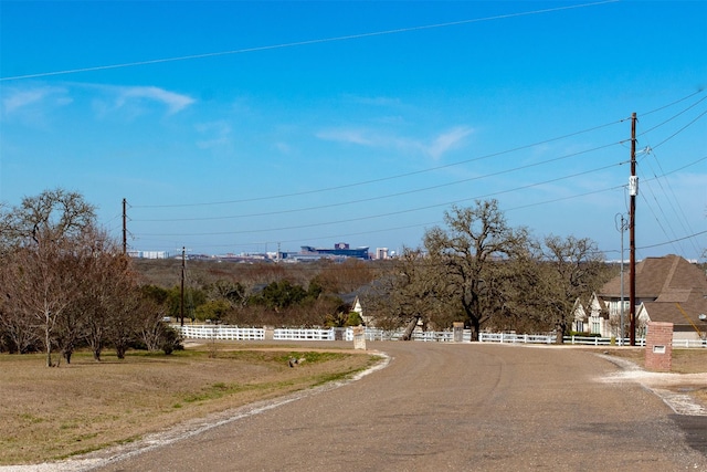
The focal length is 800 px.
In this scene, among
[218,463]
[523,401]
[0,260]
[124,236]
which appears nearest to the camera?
[218,463]

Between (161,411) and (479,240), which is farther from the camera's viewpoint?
(479,240)

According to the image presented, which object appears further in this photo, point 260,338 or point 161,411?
point 260,338

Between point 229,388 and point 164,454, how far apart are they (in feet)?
55.8

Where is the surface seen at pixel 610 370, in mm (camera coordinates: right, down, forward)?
(8913, 4677, 27766)

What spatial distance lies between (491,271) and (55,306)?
35.5 metres

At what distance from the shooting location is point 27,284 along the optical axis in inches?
1278

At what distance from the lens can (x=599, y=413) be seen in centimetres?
1625

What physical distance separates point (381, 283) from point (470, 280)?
12783mm

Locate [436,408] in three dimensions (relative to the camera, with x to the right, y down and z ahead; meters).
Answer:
(1.80, 3.72, 17.28)

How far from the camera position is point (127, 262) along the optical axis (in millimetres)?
43000

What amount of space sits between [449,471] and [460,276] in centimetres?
5129

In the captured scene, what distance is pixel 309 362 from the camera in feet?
143

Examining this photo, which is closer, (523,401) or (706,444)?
(706,444)

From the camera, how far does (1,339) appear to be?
42594 mm

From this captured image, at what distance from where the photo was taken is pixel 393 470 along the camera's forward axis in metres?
10.8

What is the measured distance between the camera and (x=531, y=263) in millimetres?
60500

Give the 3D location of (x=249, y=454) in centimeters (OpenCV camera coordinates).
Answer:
(-158, 331, 1209)

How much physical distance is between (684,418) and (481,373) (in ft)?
38.1

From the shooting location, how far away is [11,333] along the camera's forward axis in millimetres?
41438

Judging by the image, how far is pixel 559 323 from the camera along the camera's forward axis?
62.6m

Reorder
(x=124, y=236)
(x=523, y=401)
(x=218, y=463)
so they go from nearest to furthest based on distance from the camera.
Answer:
(x=218, y=463)
(x=523, y=401)
(x=124, y=236)

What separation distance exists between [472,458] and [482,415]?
15.1 feet
